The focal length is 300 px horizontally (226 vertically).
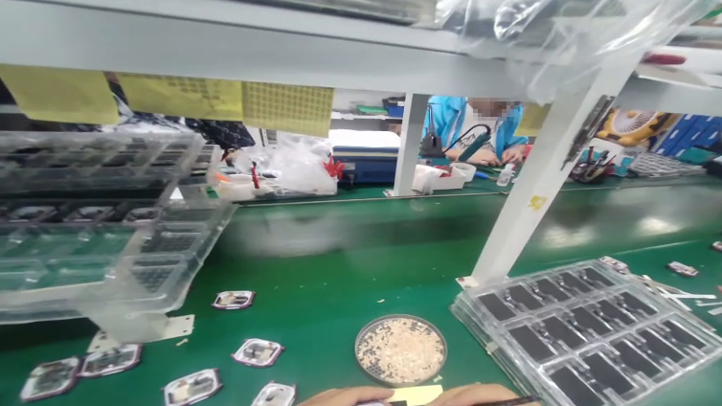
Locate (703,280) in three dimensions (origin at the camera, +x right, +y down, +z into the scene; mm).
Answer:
(702, 204, 491)

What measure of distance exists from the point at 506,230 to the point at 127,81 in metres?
0.663

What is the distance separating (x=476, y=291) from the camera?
0.393m

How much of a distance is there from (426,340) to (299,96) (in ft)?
1.988

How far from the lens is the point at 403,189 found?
31.71 inches

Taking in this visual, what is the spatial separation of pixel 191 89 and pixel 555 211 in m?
1.228

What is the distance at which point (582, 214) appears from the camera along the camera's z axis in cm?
120.6

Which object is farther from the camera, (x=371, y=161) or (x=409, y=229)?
(x=371, y=161)

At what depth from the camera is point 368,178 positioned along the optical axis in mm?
879

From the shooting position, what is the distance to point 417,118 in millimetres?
706

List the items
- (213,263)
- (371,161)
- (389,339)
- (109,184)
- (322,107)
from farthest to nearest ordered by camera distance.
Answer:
1. (371,161)
2. (322,107)
3. (213,263)
4. (109,184)
5. (389,339)

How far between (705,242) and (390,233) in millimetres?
829

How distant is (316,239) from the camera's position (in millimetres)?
645

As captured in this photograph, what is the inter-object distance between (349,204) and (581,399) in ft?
2.301

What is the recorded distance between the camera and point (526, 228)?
0.381m

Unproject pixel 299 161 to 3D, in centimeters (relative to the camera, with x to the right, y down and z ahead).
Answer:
(-13.0, -11.7, 71.8)

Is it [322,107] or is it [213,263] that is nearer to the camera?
[213,263]

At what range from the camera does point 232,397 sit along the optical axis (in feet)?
1.012

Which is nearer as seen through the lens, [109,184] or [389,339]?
[389,339]

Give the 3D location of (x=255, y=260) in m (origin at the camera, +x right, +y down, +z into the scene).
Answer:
(-0.190, 0.141, 0.564)

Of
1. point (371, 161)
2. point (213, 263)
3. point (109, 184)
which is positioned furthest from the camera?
point (371, 161)

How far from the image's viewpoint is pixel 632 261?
0.558 m

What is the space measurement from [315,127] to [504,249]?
1.604ft
